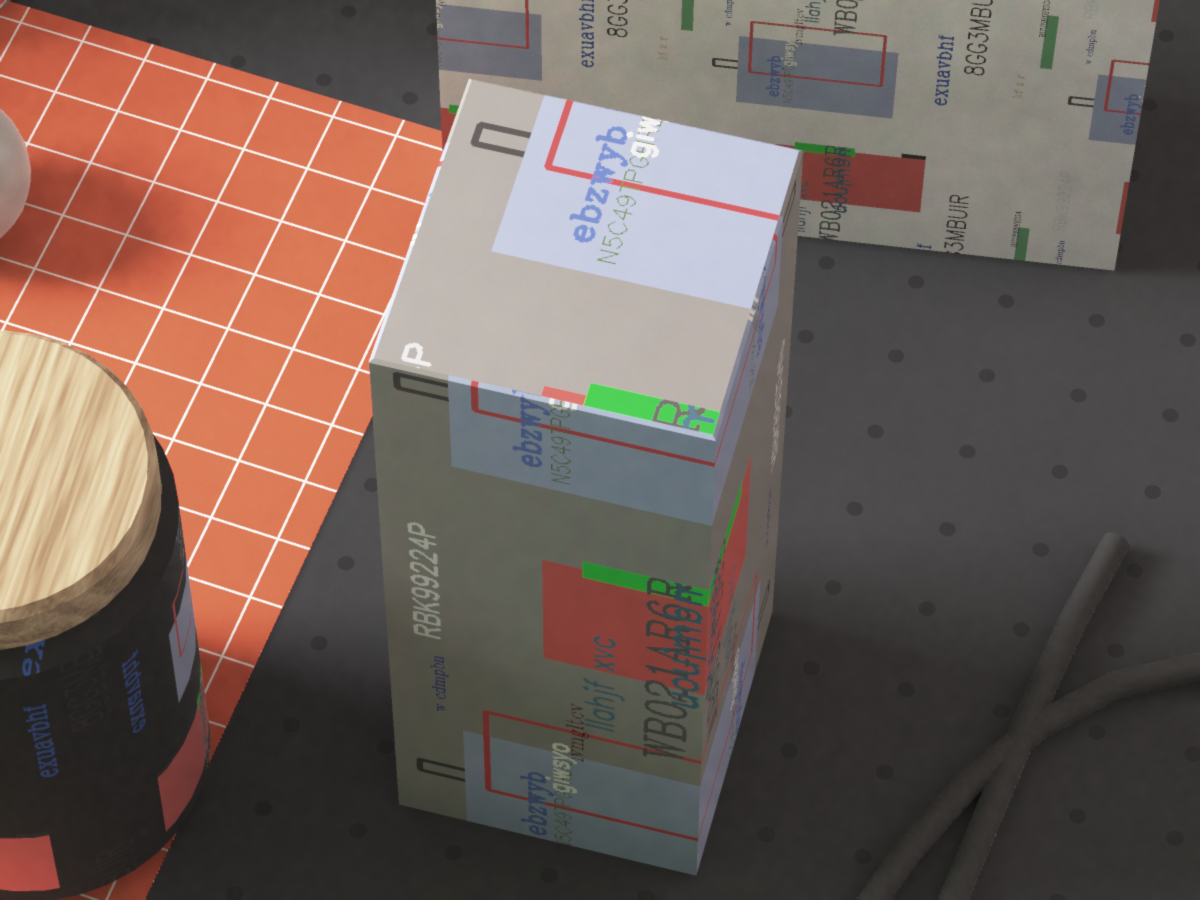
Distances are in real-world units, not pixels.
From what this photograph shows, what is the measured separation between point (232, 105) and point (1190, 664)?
294 millimetres

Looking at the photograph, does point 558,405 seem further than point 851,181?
No

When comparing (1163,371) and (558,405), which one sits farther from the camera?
(1163,371)

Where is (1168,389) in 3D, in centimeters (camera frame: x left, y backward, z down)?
(-14.3, -118.4, -1.5)

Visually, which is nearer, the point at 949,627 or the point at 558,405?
the point at 558,405

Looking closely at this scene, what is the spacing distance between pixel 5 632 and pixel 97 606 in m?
0.021

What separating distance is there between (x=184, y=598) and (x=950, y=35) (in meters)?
0.234

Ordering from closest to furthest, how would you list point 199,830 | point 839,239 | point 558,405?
1. point 558,405
2. point 199,830
3. point 839,239

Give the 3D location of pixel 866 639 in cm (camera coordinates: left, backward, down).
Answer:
(-6.5, -114.5, 4.6)

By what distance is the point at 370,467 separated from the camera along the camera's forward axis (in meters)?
1.171

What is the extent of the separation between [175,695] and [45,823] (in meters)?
0.042

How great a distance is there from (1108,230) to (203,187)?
0.764 ft

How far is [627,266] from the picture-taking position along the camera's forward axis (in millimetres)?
971

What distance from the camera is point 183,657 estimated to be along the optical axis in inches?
41.84

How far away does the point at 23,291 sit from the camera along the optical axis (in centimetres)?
119.8

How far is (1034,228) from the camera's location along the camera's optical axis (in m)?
1.191

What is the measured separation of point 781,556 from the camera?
1.157 meters

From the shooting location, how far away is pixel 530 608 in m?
1.025

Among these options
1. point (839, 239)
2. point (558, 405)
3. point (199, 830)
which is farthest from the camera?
point (839, 239)

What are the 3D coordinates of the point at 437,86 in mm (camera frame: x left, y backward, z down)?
(43, -1234, -95)

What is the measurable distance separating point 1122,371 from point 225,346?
22.6cm

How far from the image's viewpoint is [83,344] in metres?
1.190

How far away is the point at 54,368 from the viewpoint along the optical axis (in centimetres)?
103.0
